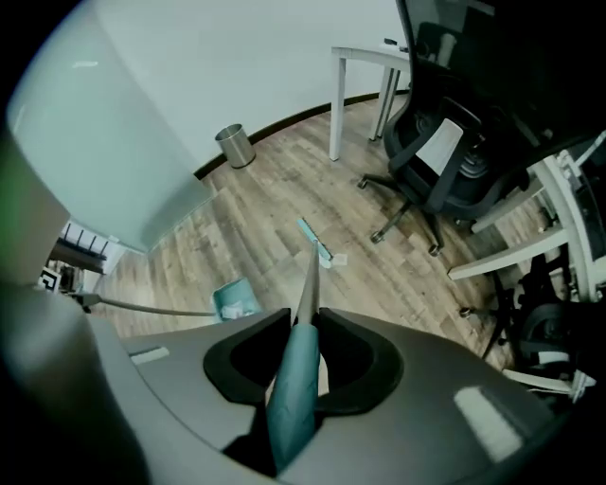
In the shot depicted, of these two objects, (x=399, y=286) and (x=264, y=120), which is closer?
(x=399, y=286)

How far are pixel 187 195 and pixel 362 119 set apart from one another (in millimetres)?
1774

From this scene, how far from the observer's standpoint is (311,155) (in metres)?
1.022

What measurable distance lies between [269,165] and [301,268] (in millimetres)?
838

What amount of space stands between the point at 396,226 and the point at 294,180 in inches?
28.70

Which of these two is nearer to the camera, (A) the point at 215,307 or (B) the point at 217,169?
(A) the point at 215,307

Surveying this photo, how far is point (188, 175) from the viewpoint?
0.738 metres

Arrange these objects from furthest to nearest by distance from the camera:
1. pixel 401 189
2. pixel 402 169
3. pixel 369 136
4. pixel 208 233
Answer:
pixel 369 136 → pixel 208 233 → pixel 401 189 → pixel 402 169

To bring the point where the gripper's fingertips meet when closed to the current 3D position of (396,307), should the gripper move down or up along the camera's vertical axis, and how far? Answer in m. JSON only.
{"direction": "down", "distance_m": 0.294}

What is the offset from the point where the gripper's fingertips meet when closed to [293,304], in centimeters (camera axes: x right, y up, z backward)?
(-6.0, -27.0, -56.4)

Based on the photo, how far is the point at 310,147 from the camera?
1.064 m

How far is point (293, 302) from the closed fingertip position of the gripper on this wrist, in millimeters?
628

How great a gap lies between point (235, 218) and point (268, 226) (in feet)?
0.845

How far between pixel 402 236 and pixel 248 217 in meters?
0.956

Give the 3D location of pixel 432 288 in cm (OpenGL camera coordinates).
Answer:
(71.0, -27.5, -62.7)

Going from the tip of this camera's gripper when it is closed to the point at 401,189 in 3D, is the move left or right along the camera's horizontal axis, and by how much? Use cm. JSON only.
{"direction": "right", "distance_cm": 40.3}

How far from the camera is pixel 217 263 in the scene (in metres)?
0.780

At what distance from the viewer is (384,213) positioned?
0.802 metres

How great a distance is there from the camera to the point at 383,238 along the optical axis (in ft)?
2.462

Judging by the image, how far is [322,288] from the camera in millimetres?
689

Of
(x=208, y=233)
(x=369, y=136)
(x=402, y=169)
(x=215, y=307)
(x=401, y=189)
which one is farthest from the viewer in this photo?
(x=369, y=136)

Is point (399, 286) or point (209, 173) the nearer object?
point (399, 286)

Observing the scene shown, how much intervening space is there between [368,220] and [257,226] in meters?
0.672

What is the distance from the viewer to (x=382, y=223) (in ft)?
2.564

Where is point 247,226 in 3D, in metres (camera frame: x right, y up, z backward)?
(-0.368, 0.081, -0.849)

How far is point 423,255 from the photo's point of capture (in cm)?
69.5

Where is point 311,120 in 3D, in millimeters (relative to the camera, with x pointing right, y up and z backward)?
(57, 1244, -1232)
